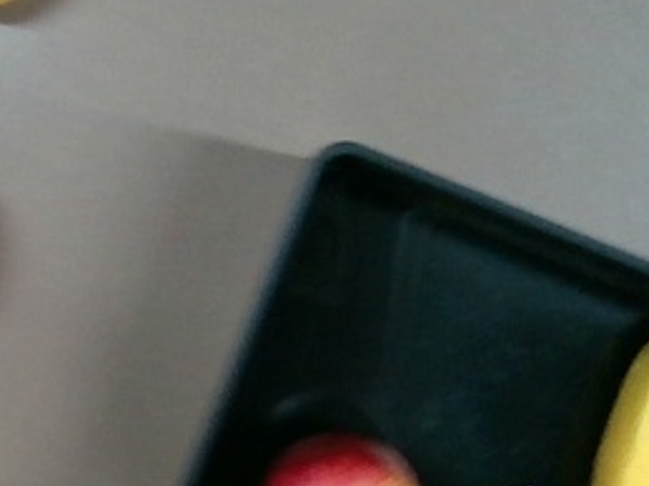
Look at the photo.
the box seen at column 399, row 289 distance from viewpoint: 45 cm.
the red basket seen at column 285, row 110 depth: Not in view.
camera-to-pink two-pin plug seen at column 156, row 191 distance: Pink two-pin plug not found.
line length point column 88, row 314 to point column 517, row 296: 20 cm.
point column 196, row 33 depth (from camera): 43 cm.
